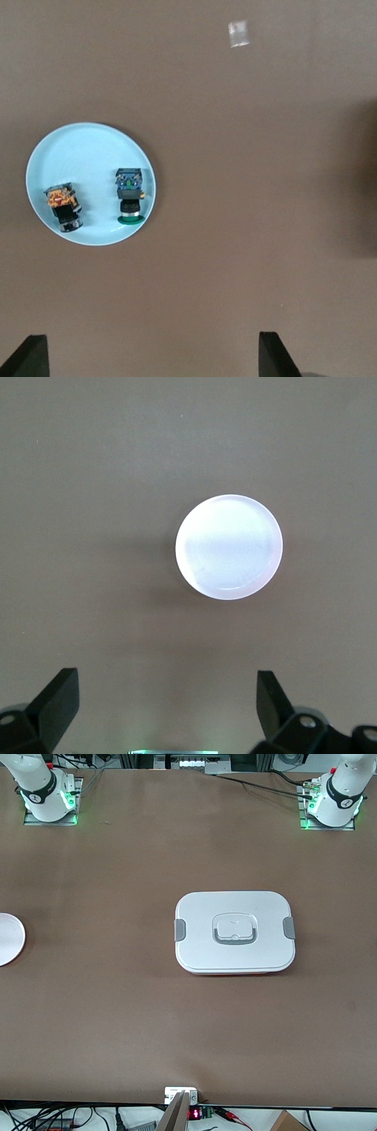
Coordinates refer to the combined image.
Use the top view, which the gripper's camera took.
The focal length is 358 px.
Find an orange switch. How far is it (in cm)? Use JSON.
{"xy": [63, 206], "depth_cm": 51.0}
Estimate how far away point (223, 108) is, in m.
0.490
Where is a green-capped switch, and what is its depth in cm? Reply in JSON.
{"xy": [128, 194], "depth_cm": 50.3}
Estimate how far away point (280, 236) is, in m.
0.560
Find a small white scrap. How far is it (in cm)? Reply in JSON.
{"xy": [238, 32], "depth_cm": 45.6}
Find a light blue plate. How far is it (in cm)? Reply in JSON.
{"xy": [88, 151], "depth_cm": 51.0}
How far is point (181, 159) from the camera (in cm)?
51.5
